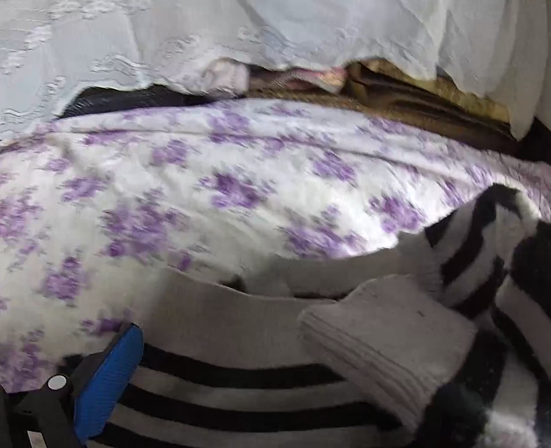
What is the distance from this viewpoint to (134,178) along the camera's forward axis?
229 mm

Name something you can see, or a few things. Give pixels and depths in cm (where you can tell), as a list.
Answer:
- raised sleeve (521, 336)
- white lace cover (213, 19)
- floral bedspread (125, 208): 21.5 cm

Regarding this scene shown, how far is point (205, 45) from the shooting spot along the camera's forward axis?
30.8 centimetres

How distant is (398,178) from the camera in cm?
25.9

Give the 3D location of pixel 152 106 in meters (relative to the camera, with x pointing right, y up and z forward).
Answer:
(-0.173, 0.176, 0.340)

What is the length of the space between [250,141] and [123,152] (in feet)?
0.44

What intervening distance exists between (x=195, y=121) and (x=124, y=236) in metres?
0.14

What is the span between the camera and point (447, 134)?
16.17 inches

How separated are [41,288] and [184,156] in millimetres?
180

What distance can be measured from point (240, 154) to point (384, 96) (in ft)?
0.97

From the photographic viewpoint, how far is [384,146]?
10.42 inches

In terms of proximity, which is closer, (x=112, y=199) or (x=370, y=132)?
(x=112, y=199)

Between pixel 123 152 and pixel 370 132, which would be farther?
pixel 370 132

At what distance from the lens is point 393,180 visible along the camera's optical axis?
0.26 metres

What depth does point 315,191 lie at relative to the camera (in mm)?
241

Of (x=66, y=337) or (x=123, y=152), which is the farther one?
(x=123, y=152)

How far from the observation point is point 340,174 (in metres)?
0.25

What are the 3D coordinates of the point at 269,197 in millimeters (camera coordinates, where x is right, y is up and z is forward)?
(-5, 23, 235)
